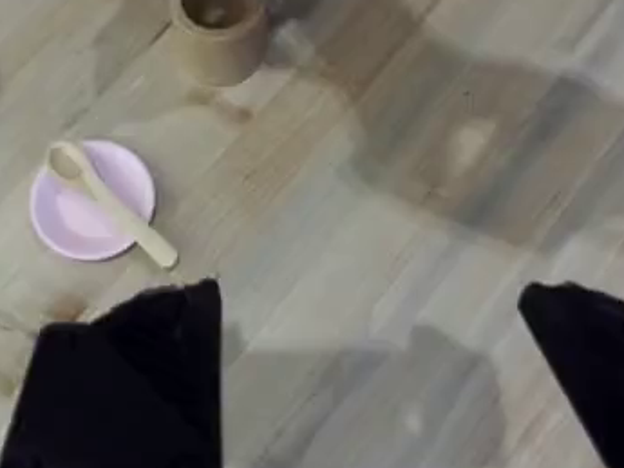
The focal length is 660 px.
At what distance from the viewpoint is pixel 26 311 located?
1.282 feet

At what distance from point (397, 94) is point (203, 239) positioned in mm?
161

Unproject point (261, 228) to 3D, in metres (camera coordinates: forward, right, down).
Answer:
(0.419, -0.033, -0.003)

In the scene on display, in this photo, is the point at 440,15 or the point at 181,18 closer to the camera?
the point at 181,18

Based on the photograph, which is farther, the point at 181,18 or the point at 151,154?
the point at 151,154

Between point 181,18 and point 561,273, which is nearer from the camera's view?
point 181,18

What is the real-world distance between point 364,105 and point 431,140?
49mm

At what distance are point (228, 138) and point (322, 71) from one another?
0.079m

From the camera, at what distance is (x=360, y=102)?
44.8cm

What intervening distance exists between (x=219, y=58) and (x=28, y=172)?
14.6cm

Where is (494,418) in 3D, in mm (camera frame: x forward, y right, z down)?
(403, 106, 108)

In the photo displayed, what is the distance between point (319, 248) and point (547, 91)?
0.186m

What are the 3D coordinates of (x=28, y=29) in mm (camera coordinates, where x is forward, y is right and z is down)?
(441, -198, -143)

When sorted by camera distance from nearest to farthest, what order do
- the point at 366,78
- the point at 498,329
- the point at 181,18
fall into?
1. the point at 181,18
2. the point at 498,329
3. the point at 366,78

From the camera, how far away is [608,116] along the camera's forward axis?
460mm

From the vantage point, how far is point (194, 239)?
413 mm

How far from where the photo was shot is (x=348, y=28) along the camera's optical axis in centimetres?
46.1

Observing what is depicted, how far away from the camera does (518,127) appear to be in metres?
0.453

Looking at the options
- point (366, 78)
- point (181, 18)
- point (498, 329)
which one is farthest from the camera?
point (366, 78)

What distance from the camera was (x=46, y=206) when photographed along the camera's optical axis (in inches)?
15.79

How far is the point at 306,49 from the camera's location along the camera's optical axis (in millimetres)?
455

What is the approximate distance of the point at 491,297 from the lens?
0.421 metres

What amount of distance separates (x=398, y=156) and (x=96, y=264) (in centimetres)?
20.7
